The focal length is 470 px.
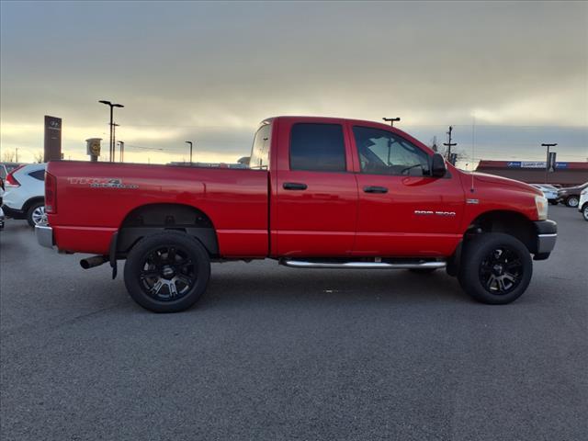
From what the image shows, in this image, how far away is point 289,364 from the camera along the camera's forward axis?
12.3 feet

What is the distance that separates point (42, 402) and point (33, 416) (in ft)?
0.58

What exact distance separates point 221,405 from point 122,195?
8.91 feet

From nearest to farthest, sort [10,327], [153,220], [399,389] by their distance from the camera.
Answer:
[399,389], [10,327], [153,220]

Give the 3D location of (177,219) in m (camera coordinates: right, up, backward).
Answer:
(-1.33, 0.02, -5.34)

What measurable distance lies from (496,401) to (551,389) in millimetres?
534

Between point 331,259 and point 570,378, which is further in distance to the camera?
point 331,259

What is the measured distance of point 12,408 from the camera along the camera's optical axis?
2998mm

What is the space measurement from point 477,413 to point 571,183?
2419 inches

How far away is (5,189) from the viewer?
11.9m

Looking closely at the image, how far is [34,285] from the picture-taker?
6273 millimetres

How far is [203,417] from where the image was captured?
291 centimetres

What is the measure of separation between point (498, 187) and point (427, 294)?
62.9 inches

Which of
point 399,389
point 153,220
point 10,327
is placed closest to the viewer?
point 399,389

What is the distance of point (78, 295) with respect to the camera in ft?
19.0

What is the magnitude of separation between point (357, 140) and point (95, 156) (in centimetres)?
3358

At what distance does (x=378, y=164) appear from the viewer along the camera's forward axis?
541 cm

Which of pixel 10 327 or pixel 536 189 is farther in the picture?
pixel 536 189

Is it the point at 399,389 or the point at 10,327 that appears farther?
the point at 10,327

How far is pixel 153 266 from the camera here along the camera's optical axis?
5117mm

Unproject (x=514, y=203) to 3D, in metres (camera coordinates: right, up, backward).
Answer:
(2.63, 0.20, -5.56)

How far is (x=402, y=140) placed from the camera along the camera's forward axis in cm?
552

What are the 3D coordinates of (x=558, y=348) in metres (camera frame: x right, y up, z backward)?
(2.37, -1.15, -4.18)
